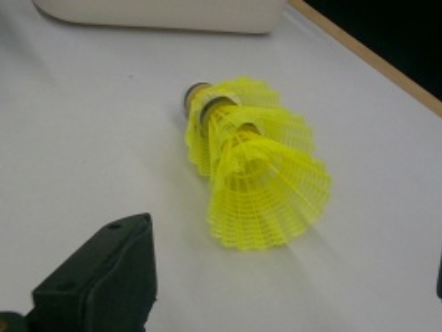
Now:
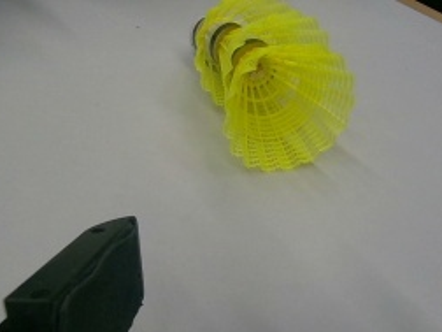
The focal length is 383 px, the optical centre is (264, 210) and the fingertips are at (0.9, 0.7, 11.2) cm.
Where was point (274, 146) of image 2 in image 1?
[251, 224]
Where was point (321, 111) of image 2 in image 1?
[299, 198]
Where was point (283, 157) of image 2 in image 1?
[258, 236]
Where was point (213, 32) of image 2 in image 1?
[206, 103]
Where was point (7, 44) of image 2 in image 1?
out of view
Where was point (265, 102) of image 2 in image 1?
[248, 180]
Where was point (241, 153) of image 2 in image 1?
[220, 234]
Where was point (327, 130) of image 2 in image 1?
[302, 216]
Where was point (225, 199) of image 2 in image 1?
[201, 278]
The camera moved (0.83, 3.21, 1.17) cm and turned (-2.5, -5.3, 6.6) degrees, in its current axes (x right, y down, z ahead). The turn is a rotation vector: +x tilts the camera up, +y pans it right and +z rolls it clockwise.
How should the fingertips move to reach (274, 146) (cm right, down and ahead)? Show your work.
Same point in image 1: (251, 224)
Lens distortion: small
Without the rotation = (251, 224) rotated by (2.5, 5.3, -6.6) degrees = (287, 207)
Parallax in y = 207 - 146 = 61 px
Pixels from centre = 207 - 210 = -3 px
Depth = (focal length * move down - pixels from centre * move ahead) / parallax = (383 * 3.21 - (-3) * 1.17) / 61 = (1229.43 - (-3.51)) / 61 = 1232.94 / 61 = 20.2 cm
Right of the camera = (x - centre x) * depth / focal length = (274 - 264) * 20.2 / 383 = 0.5 cm
Down from the camera = (y - centre y) * depth / focal length = (146 - 210) * 20.2 / 383 = -3.4 cm
From the fingertips = (right, down, depth) - fingertips = (0.5, -3.4, 20.2) - (0.9, 0.7, 11.2) = (-0.4, -4.1, 9.0) cm
Between the fingers? no
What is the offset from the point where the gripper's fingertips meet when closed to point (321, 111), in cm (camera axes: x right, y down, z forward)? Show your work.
Same point in image 1: (299, 198)
Lens distortion: small
Without the rotation = (299, 198) rotated by (2.5, 5.3, -6.6) degrees = (333, 175)
Parallax in y = 175 - 111 = 64 px
Pixels from centre = 175 - 210 = -35 px
Depth = (focal length * move down - pixels from centre * move ahead) / parallax = (383 * 3.21 - (-35) * 1.17) / 64 = (1229.43 - (-40.95)) / 64 = 1270.38 / 64 = 19.8 cm
Right of the camera = (x - centre x) * depth / focal length = (321 - 264) * 19.8 / 383 = 2.9 cm
Down from the camera = (y - centre y) * depth / focal length = (111 - 210) * 19.8 / 383 = -5.1 cm
From the fingertips = (right, down, depth) - fingertips = (2.9, -5.1, 19.8) - (0.9, 0.7, 11.2) = (2.0, -5.8, 8.6) cm
Between the fingers? no
